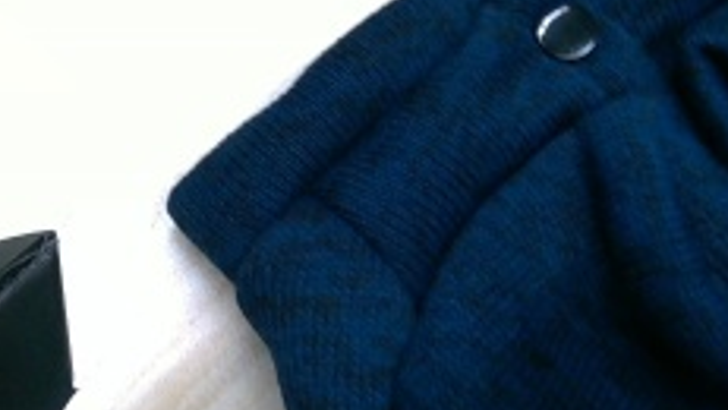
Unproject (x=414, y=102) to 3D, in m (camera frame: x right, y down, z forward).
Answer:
(0.009, -0.019, 0.125)

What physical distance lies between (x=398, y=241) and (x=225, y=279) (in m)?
0.038

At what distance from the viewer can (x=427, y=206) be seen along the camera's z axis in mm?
118

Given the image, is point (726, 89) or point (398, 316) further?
point (726, 89)

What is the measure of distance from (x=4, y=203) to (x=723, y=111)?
0.461ft

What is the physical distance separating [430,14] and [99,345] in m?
0.088

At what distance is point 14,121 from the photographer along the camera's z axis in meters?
0.139

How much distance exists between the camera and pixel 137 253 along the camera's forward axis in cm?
13.2

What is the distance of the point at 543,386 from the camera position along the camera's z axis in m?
0.112

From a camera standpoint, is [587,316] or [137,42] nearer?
[587,316]

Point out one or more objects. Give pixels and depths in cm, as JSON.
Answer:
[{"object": "garment", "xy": [553, 282], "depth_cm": 11.8}, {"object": "shiny snap button", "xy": [568, 33], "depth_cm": 14.0}]

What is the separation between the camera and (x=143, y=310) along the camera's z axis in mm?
128

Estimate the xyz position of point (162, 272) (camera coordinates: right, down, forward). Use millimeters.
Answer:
(-39, 13, 132)

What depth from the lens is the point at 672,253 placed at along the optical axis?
116 mm

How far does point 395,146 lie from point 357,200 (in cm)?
1.2

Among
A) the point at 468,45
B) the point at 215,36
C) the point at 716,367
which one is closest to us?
the point at 716,367

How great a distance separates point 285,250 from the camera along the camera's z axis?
0.114 meters

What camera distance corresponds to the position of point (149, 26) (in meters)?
0.152
